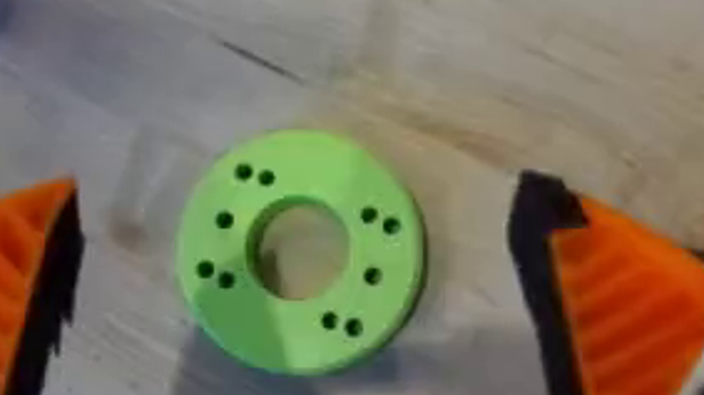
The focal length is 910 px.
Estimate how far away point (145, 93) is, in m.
0.365
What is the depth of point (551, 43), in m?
0.347
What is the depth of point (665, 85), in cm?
33.8
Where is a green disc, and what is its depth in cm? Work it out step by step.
Location: (294, 167)
Opposite edges: (213, 167), (387, 340)
Span in pixels = √((387 - 213)² + (340 - 167)²) = 245 px
Actual span ≈ 8.8 cm
Distance = focal length · actual span / span in pixels = 910 · 8.8 / 245 = 32.7 cm
